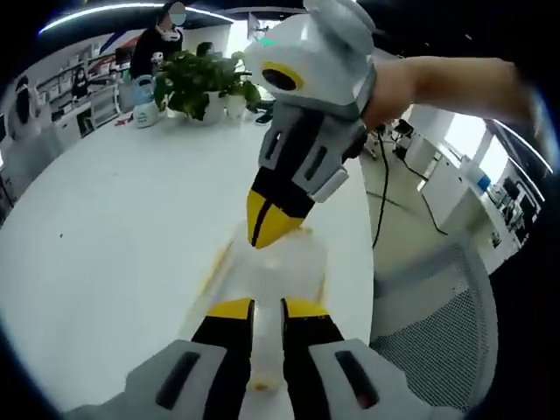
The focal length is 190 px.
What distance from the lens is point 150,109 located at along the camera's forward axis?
0.513m

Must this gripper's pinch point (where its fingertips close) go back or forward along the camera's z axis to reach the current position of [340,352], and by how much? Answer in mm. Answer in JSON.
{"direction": "back", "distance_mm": 71}

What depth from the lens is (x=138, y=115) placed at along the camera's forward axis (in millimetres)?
504

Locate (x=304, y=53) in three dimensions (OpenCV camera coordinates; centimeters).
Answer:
(1.5, -8.2, 6.9)

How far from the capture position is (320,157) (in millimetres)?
126

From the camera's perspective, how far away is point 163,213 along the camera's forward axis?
0.938 ft

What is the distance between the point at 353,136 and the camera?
10.7 centimetres

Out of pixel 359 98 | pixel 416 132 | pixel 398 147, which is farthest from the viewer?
pixel 398 147

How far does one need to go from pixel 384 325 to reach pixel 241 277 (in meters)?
0.241

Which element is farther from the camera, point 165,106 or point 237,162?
point 165,106

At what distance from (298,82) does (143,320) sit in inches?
11.38

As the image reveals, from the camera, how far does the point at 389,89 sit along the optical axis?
0.315 feet

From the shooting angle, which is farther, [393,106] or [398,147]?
[398,147]

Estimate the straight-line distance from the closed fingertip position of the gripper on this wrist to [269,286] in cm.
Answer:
12.1

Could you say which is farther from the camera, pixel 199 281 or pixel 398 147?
pixel 398 147

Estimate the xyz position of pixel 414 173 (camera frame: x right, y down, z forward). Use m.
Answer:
(2.622, -0.733, 2.735)

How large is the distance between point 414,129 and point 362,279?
3874mm

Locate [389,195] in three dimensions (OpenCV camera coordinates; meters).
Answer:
(1.425, -0.211, 1.999)

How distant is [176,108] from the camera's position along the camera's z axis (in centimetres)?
52.7

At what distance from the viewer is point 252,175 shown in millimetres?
404

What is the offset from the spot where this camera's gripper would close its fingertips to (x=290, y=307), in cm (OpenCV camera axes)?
(1.1, 0.5, -2.6)

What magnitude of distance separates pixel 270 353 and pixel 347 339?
10.4cm

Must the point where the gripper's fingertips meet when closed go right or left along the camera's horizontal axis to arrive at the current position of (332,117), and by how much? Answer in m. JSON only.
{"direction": "right", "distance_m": 0.043}

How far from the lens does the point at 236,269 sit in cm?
24.5

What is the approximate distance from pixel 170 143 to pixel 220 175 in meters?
0.244

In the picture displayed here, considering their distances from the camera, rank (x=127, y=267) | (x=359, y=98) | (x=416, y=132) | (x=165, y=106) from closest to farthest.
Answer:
1. (x=359, y=98)
2. (x=127, y=267)
3. (x=165, y=106)
4. (x=416, y=132)

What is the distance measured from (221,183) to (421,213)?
2526 mm
